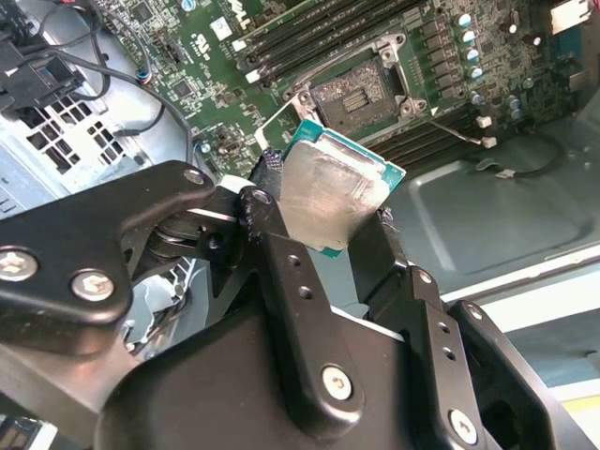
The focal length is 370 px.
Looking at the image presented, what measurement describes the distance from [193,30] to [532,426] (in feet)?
0.988

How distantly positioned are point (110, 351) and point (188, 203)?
4.4 centimetres

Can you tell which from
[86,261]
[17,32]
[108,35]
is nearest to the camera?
[86,261]

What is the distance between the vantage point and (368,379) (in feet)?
0.245

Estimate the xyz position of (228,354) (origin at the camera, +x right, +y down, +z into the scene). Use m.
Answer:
(-0.012, 0.023, 0.065)

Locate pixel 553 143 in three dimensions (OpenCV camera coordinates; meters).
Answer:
(0.200, -0.062, 0.289)

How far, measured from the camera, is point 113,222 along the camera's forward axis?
0.245ft

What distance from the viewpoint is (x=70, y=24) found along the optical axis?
0.909ft

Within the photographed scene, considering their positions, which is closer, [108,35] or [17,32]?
[17,32]

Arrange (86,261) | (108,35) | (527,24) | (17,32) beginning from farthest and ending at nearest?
(108,35) > (527,24) > (17,32) > (86,261)

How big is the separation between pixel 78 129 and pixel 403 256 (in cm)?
28.5

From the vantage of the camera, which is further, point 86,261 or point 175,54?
point 175,54

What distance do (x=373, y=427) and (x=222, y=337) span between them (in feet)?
0.102

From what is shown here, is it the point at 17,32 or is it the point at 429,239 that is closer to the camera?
the point at 17,32

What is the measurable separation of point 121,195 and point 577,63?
1.088ft

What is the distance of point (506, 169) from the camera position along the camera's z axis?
29.9 centimetres

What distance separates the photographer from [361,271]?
0.464 ft

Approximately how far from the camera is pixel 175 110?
0.997ft

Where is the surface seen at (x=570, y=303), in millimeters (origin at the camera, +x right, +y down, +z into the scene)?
(168, 49, 226)

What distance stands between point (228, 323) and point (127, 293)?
19 millimetres

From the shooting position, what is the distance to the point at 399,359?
85 mm

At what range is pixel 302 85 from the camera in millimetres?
293

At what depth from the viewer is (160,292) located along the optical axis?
0.325 m
